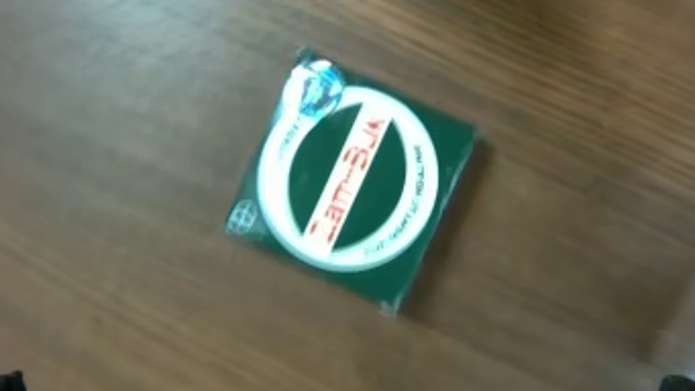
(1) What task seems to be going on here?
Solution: Picking up a small box
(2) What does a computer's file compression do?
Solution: It makes files take up less storage space by encoding their data more efficiently.
(3) What is the direct line distance between the small green box near (359, 182) and the point at (164, 253)?
Solution: 8.0 cm.
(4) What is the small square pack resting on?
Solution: The pack is resting on a brown wood-grain surface.
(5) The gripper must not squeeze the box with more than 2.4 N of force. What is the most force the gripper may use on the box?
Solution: The gripper may use at most 2.4 N of force.
(6) depth from camera for the point at (17, 62)
Solution: 23.6 cm.
(7) What distance separates the point at (164, 253) from the camera?
Solution: 23.7 cm.
(8) In this image, is the small green box near (359, 182) over 11 cm away from the camera?
Solution: Yes.
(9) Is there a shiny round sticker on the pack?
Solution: Yes, there is a shiny round sticker near one corner of the pack.
